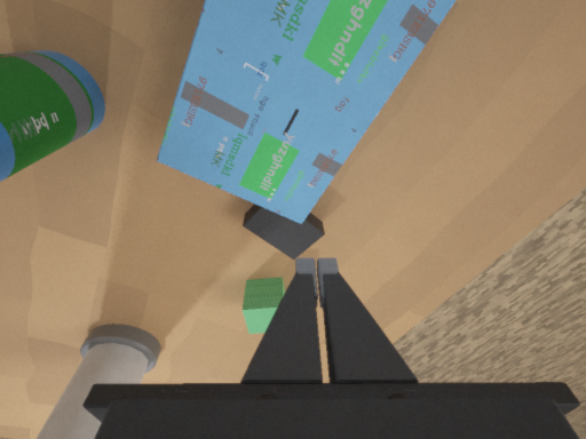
The block seen at (261, 302) is how far from the camera?
11.1 inches
What is the Euclidean distance between the block seen at (261, 302) and point (31, 198)?
8.8 inches
Let me know the depth of the box seen at (284, 230).
9.7 inches
Would you say point (109, 69) lies more than 3 inches from where the camera is? Yes or no?
Yes
Which of point (47, 343) and point (31, 198) is at the greater distance from the camera?
Point (47, 343)
ok so point (520, 322) and point (556, 104), which one is further away from the camera in this shot
Point (520, 322)
